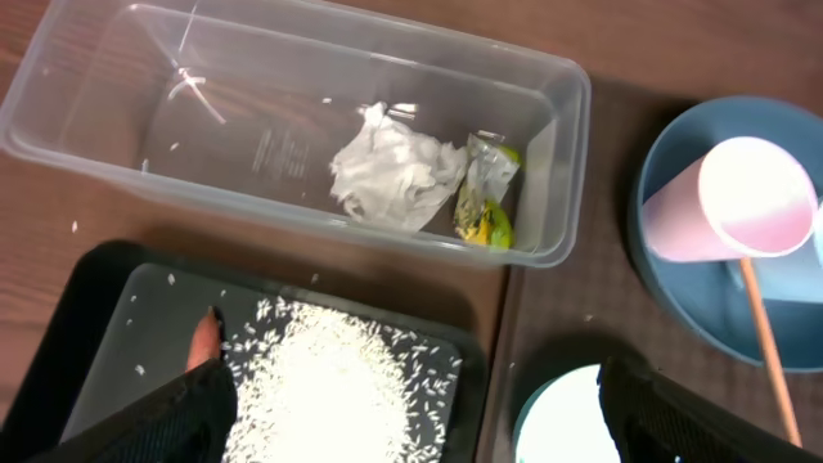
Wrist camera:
**Would the black tray at <115, 296> sit on the left once the photo is rotated through 180 degrees?**
no

**Scanning the photo from top to bottom, which of the carrot or the crumpled wrapper would you reach first?**
the crumpled wrapper

**Suppose the crumpled wrapper and the carrot trade spots. Would the crumpled wrapper then be the one farther left in the image?**
yes

**Project the centers of the carrot and the crumpled wrapper onto the image's horizontal axis. Which end of the resulting interval, left or right, comes from the crumpled wrapper?**
right

**If the photo were rotated 90 degrees clockwise, which would be further right: the crumpled wrapper or the carrot?**
the crumpled wrapper

**To drag the black tray at <115, 296> away from the centre of the photo, which way should it be pulled, right or left?**
left

